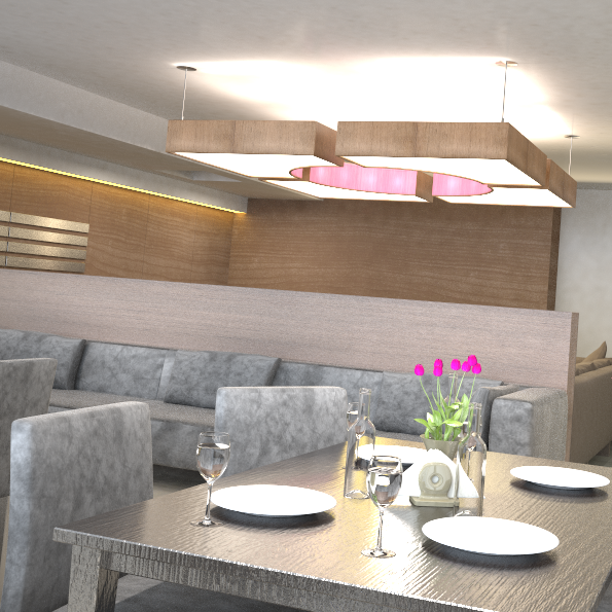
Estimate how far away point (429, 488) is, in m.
1.666
